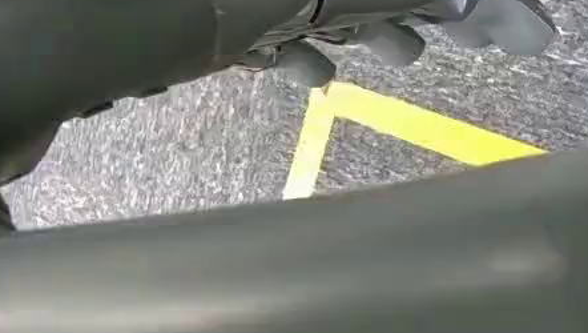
### I need to know which of the spot at pixel (542,115) and the spot at pixel (322,163) is farther from the camera.
the spot at pixel (322,163)

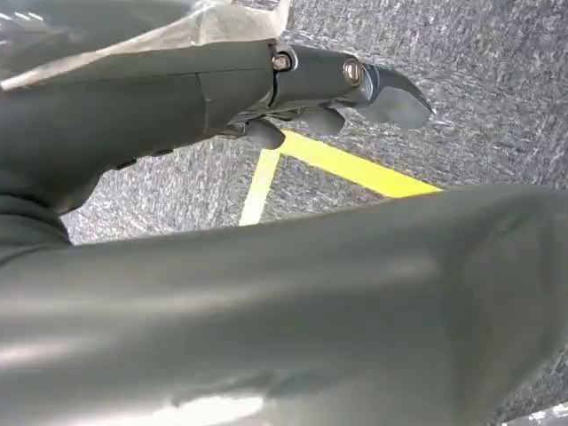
### I need to know which of the spot at pixel (391,176) and the spot at pixel (163,185) is farther from the camera.
the spot at pixel (163,185)

